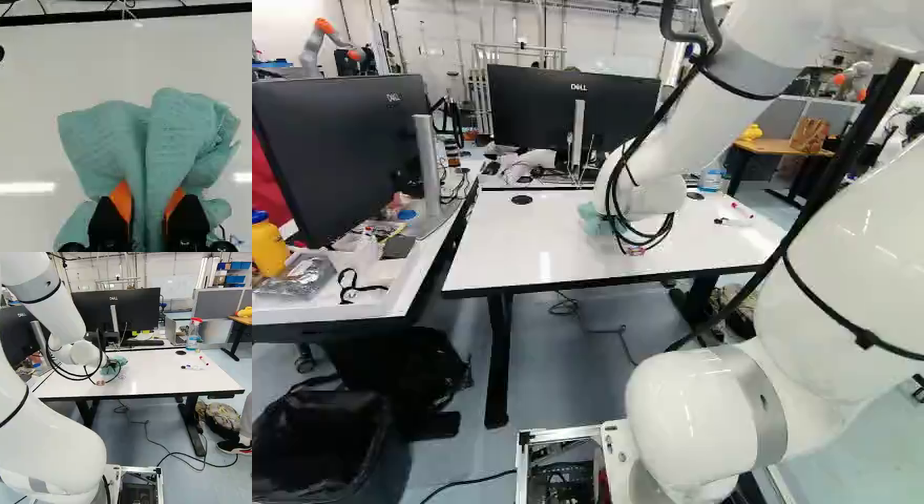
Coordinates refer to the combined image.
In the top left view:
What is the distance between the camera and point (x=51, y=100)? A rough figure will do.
37 cm
